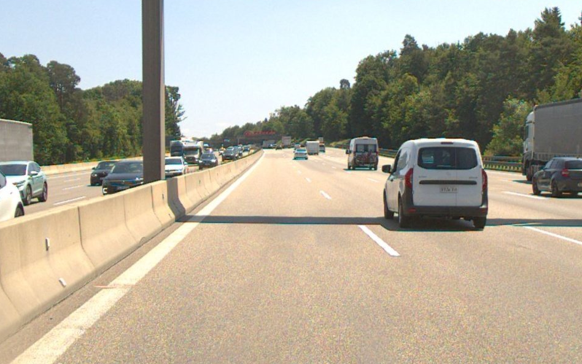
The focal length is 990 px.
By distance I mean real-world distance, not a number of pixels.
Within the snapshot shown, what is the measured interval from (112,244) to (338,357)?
683cm

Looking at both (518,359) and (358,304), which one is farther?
(358,304)

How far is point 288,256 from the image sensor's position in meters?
14.3

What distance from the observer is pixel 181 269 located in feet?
41.6

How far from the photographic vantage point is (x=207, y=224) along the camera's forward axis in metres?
20.1

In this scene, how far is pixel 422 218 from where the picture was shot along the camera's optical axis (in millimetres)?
19481

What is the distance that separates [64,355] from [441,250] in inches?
357

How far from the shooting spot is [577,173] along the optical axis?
33789 millimetres

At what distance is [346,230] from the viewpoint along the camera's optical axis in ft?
62.8

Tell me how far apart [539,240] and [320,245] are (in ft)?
13.4

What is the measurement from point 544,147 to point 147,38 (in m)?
32.2

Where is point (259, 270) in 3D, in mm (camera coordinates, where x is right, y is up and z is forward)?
(-396, -1077, 12762)

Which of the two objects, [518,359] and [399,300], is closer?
[518,359]

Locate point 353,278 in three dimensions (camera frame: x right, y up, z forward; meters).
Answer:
(0.75, -1.11, 11.91)

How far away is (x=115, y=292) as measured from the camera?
10.6m

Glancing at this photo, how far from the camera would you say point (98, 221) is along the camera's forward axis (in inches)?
515

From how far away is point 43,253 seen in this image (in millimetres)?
10015

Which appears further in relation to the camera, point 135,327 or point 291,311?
point 291,311

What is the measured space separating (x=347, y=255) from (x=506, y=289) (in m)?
3.77

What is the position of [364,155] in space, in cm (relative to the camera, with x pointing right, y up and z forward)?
(580, 200, 7806)

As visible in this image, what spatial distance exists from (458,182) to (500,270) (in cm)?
594

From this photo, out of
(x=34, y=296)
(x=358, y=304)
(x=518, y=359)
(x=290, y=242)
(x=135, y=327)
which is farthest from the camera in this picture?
(x=290, y=242)

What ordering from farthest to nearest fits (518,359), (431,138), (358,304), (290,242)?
(431,138)
(290,242)
(358,304)
(518,359)
